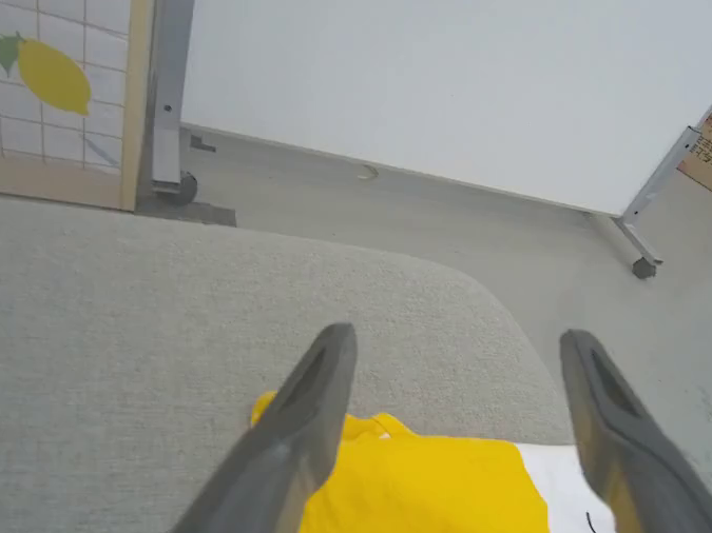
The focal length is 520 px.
> Straight-line distance, the surface at (162, 320) to the surface at (305, 137)? Measure in m. A rough figure will do.
approximately 0.81 m
> Find the depth of the surface at (305, 137). Measure in m. A rough figure will do.
approximately 1.06 m
> Does the gap between the lens and the surface at (96, 113) exceed 1 m? (Y/N)
N
> Work out how far the surface at (527, 172) is from the camera's viewpoint. Measure in m. A rough figure will do.
approximately 1.21 m
> Estimate the true distance between the surface at (35, 15) and the surface at (527, 172). Measure in m. A rough figure will do.
approximately 0.95 m
> Is the surface at (35, 15) more than 0.46 m from where the picture was taken? (Y/N)
Y
> depth from camera for the surface at (442, 94)
Measure in m. A rough figure will do.
approximately 1.04 m
> Assess if the surface at (162, 320) is at a larger distance from the camera than the surface at (188, 448). (Y/N)
Y
